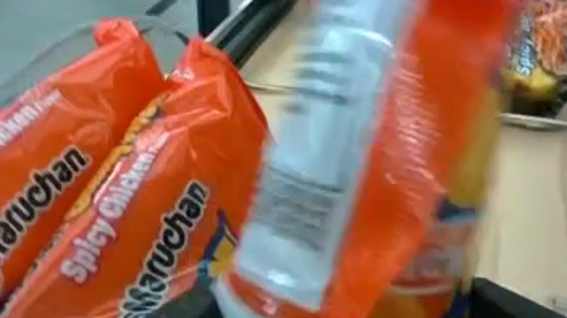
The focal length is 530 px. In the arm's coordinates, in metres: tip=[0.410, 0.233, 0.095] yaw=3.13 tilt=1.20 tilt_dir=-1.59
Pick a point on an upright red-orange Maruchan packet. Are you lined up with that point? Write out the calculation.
Upright red-orange Maruchan packet: at (375, 189)
Going straight down, the gripper lands at: (346, 299)
Error right in the picture: about 0.001 m
Error up in the picture: about -0.009 m (measured parallel to the ground, though from here the point appears above the landing spot)
Picture right, in the arm's axes = (cos(yaw), sin(yaw)) = (cos(3.13), sin(3.13)) = (-1.000, 0.012)
Picture up, in the arm's axes = (-sin(yaw), cos(yaw)) = (-0.012, -1.000)
Move = error right * picture right + error up * picture up = 0.001 * (-1.000, 0.012) + (-0.009) * (-0.012, -1.000) = (-0.001, 0.009) m
New position = tip + move = (0.410, 0.233) + (-0.001, 0.009) = (0.409, 0.242) m
Distance to move = sqrt((-0.001)^2 + 0.009^2) = 0.009 m
Lined up (within 0.02 m)? 0.009 < 0.02, so yes
